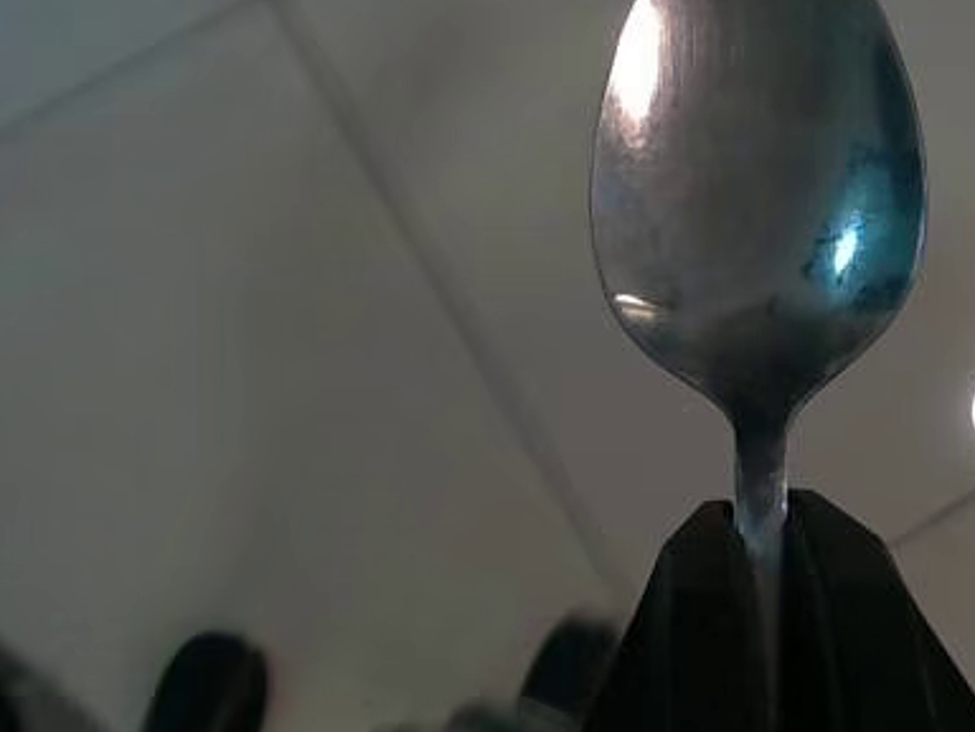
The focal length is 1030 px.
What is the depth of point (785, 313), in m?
0.12
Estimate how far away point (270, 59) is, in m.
0.78
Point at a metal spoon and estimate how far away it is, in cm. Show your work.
Location: (760, 161)
Edge pixels: (592, 242), (922, 242)
Apparent size = 922 − 592 = 330 px
Real size ≈ 4.0 cm
Depth = focal length × real size ÷ apparent size = 1030 × 4.0 ÷ 330 = 12.5 cm
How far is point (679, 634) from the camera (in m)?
0.08
